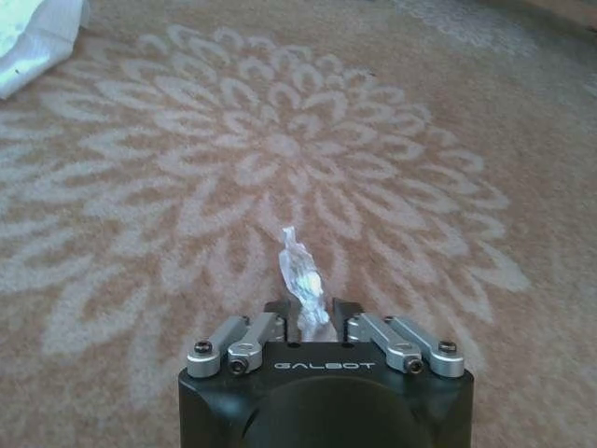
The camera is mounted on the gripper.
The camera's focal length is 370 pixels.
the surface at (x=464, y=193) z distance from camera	35 cm
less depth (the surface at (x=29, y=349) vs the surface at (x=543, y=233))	the surface at (x=29, y=349)
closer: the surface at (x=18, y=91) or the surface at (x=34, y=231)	the surface at (x=34, y=231)
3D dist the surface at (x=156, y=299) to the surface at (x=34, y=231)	9 cm
